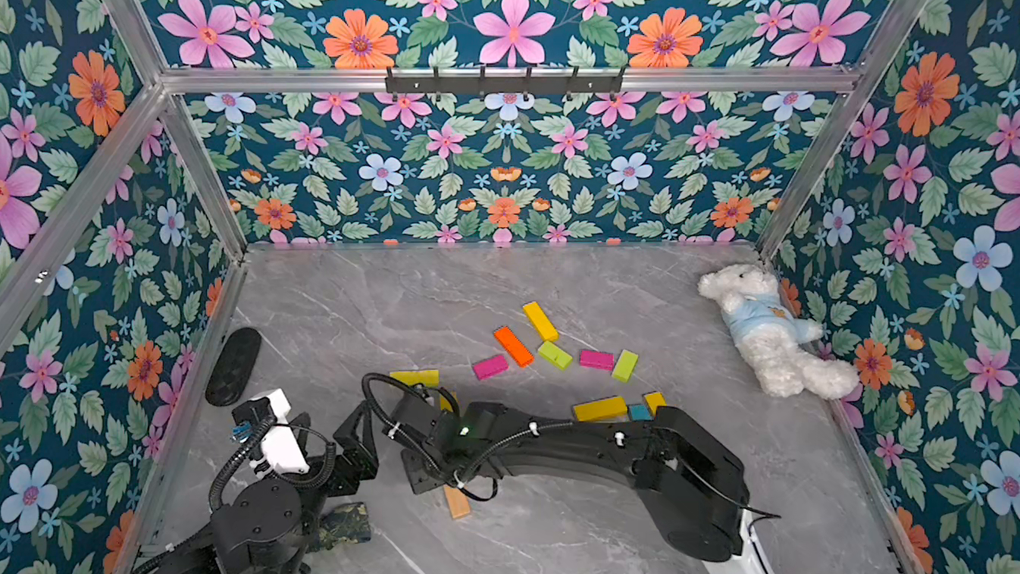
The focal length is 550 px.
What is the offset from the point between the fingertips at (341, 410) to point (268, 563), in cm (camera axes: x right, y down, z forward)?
-1.9, 9.7, -18.7
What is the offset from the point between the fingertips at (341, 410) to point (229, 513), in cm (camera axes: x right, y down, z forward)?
-4.5, 4.5, -20.6
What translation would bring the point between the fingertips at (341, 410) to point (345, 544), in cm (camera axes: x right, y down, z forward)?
-3.1, 23.2, 15.3
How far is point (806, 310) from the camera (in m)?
1.137
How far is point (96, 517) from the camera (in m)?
0.824
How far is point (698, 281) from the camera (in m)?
1.104
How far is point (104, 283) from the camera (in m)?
0.851
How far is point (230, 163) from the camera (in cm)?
110.0
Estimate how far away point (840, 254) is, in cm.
103.6
